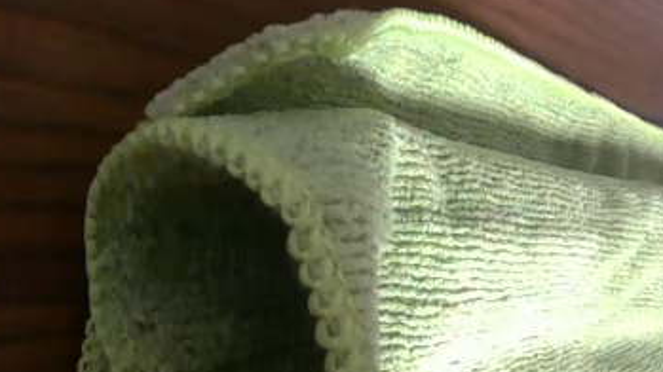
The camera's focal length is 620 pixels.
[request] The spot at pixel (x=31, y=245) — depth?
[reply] About 8.0 centimeters.
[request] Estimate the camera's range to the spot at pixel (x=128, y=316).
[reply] About 8.2 centimeters.
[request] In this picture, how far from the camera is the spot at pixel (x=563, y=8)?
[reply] About 18.3 centimeters.
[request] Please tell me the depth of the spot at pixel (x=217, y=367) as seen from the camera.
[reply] About 8.9 centimeters.
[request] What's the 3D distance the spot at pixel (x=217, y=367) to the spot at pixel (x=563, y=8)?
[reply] About 14.8 centimeters.
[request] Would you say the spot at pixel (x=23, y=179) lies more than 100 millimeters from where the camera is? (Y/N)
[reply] N.
